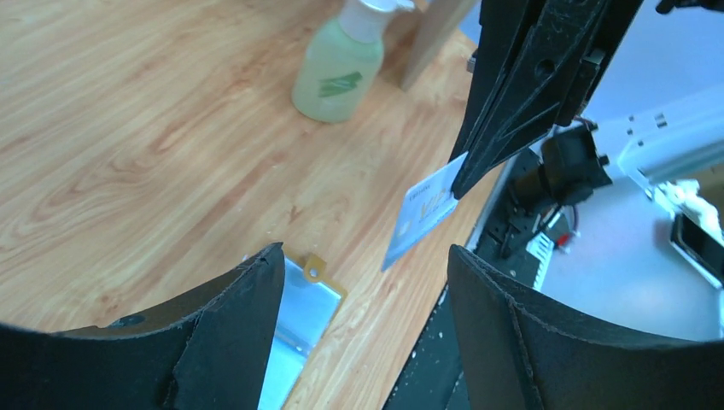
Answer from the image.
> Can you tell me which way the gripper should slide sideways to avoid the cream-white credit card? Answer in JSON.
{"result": "left"}
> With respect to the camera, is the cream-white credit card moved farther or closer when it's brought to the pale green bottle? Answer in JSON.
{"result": "farther"}
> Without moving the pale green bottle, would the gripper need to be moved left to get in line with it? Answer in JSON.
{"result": true}
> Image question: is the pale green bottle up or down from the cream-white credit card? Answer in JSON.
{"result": "up"}
